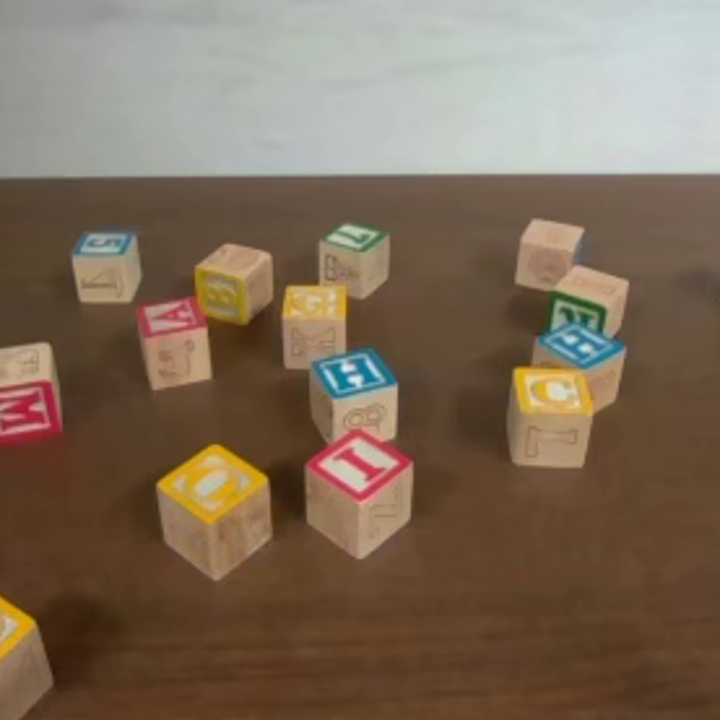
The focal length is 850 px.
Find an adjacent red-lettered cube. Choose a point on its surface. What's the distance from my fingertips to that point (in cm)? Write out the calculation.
Where the fingertips would meet: at (324, 586), depth ≈ 9.5 cm
Adjacent red-lettered cube: at (16, 367), depth ≈ 37.5 cm
Ahead = object depth - fingertip depth = 37.5 - 9.5 = 28.0 cm
Right of the fingertips ≈ -14.0 cm
Down from the fingertips ≈ 0.2 cm
Total distance = √(ahead² + right² + down²) = √(28.0² + (-14.0)² + 0.2²) = 31.3 cm
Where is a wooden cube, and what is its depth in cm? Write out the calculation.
Location: (360, 476)
Edge pixels: (320, 529), (399, 450)
Span in the image = √((399 - 320)² + (529 - 450)²) = 112 px
Actual span ≈ 4.3 cm
Depth = focal length × actual span / span in the image = 850 × 4.3 / 112 = 32.6 cm
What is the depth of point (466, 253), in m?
0.527
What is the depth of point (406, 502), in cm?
32.4
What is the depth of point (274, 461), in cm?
36.4
